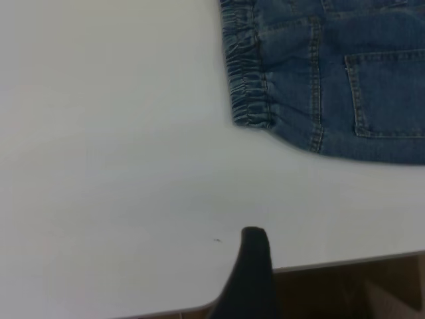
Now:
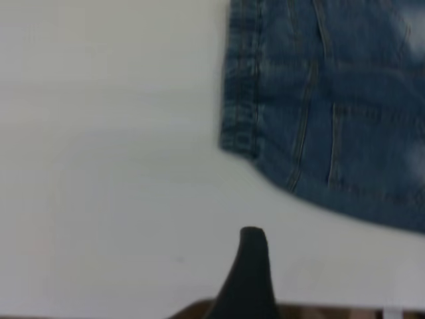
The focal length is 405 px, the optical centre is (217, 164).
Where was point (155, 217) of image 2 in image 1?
[181, 202]
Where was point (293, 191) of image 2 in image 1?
[319, 149]
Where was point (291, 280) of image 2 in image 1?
[336, 238]
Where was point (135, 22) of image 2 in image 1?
[130, 25]
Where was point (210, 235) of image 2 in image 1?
[241, 209]
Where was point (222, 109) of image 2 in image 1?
[230, 85]
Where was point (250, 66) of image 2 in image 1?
[248, 38]
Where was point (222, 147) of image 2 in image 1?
[236, 122]
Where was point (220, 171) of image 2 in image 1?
[240, 146]
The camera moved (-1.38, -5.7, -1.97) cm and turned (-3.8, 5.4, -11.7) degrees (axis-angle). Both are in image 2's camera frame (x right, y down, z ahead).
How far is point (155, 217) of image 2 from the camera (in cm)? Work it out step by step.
Match in image 1: (181, 202)
Lens distortion: small
Without the rotation = (181, 202) rotated by (3.8, -5.4, 11.7) degrees = (138, 163)
Parallax in y = 163 − 217 = -54 px
Pixels from centre = 163 − 164 = -1 px
Depth = (focal length × move down − pixels from centre × move ahead) ÷ parallax = (405 × (-5.7) − (-1) × (-1.97)) ÷ (-54) = (-2308.5 − 1.97) ÷ (-54) = -2310.47 ÷ (-54) = 42.8 cm
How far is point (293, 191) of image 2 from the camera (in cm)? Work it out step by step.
Match in image 1: (319, 149)
Lens distortion: small
Without the rotation = (319, 149) rotated by (3.8, -5.4, 11.7) degrees = (283, 140)
Parallax in y = 140 − 191 = -51 px
Pixels from centre = 140 − 164 = -24 px
Depth = (focal length × move down − pixels from centre × move ahead) ÷ parallax = (405 × (-5.7) − (-24) × (-1.97)) ÷ (-51) = (-2308.5 − 47.28) ÷ (-51) = -2355.78 ÷ (-51) = 46.2 cm
